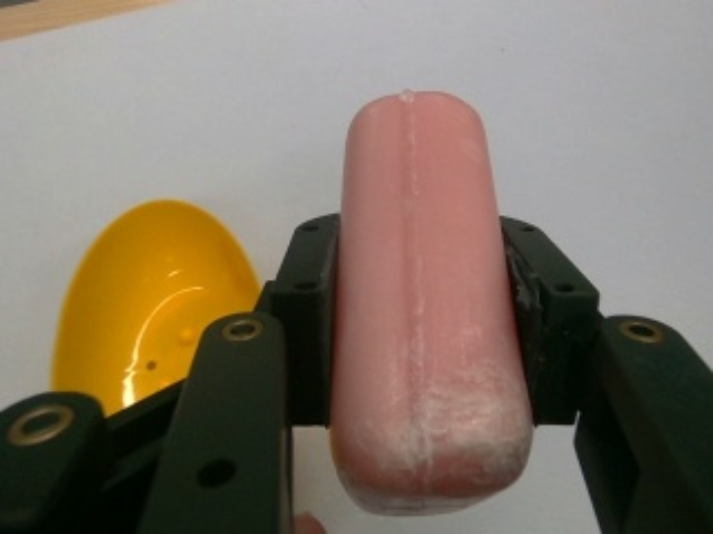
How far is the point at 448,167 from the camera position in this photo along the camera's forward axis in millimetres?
96

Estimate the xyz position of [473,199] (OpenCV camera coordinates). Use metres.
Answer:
(0.023, -0.013, 0.094)

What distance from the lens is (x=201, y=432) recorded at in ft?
0.189

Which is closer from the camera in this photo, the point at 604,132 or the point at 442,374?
the point at 442,374

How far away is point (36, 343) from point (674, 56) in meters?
0.422

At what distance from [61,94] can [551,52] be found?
12.18 inches

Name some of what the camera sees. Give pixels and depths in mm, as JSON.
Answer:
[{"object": "yellow bowl", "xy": [150, 301], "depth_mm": 198}, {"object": "pink bar", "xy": [424, 301], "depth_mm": 82}]

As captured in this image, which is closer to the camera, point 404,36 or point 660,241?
point 660,241

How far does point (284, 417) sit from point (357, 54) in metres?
0.295

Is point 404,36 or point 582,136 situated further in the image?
point 404,36

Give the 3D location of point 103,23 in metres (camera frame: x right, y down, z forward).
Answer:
(-0.159, -0.154, 0.310)

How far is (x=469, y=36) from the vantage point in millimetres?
325

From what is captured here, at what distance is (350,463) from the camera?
0.249ft

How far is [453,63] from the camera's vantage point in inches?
12.30

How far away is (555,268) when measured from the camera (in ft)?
0.277

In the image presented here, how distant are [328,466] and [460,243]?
14.7cm

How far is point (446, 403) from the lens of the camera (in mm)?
74

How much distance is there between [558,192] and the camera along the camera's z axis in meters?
0.268
